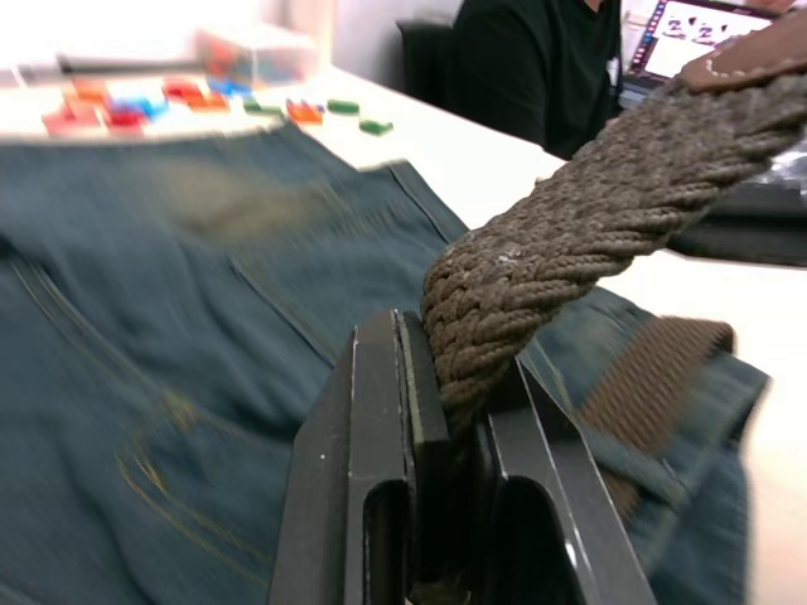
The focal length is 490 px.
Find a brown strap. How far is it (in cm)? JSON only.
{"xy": [637, 403], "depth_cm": 20.1}
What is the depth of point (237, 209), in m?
0.337
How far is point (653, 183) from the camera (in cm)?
6.2
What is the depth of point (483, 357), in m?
0.063
